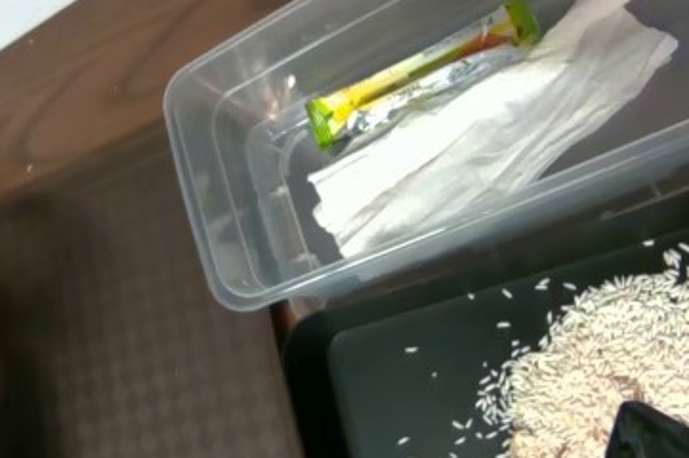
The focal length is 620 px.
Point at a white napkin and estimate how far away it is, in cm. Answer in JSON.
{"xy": [466, 151], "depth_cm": 34.1}
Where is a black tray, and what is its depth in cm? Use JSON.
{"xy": [369, 399], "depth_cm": 35.5}
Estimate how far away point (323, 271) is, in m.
0.291
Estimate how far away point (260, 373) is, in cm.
38.2
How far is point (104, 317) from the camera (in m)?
0.441
